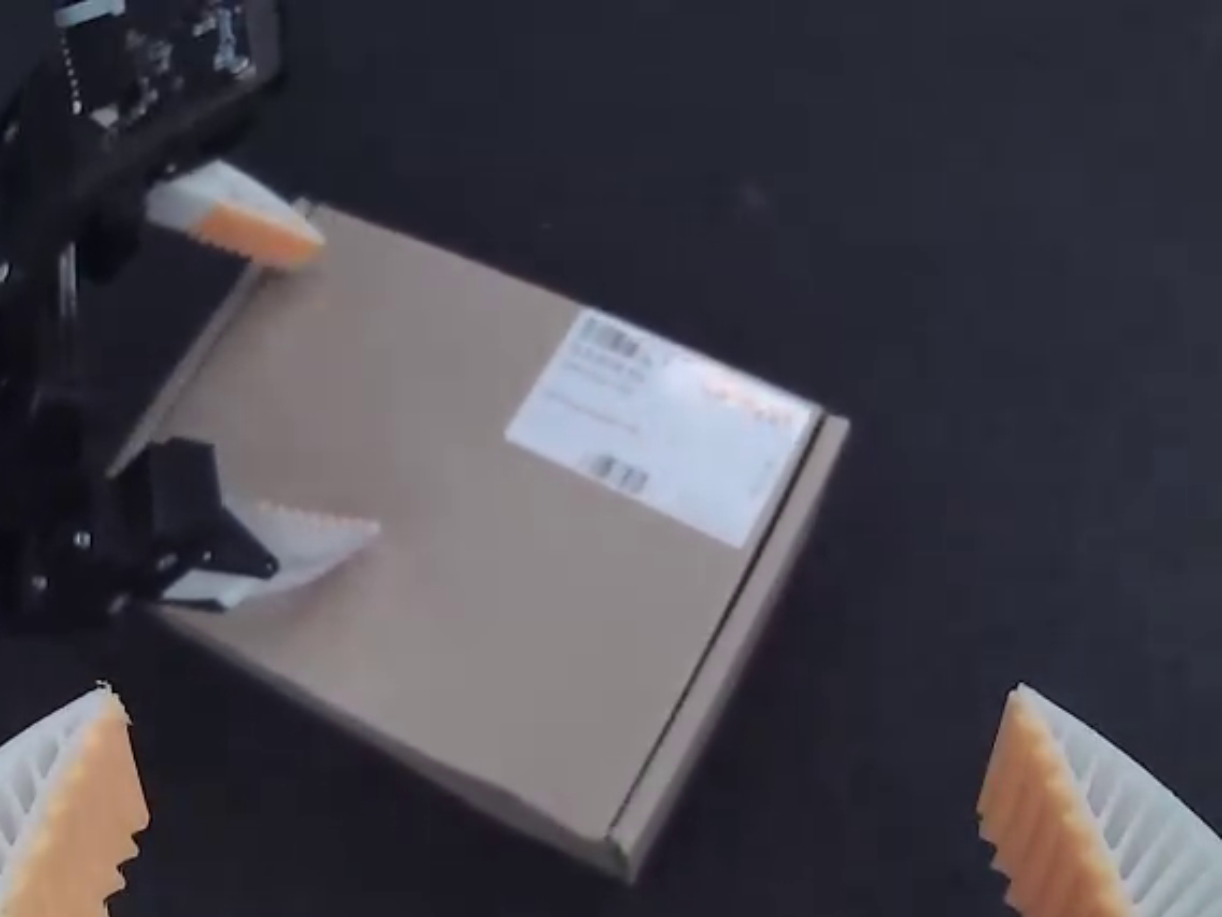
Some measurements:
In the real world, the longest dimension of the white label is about 0.071 metres.
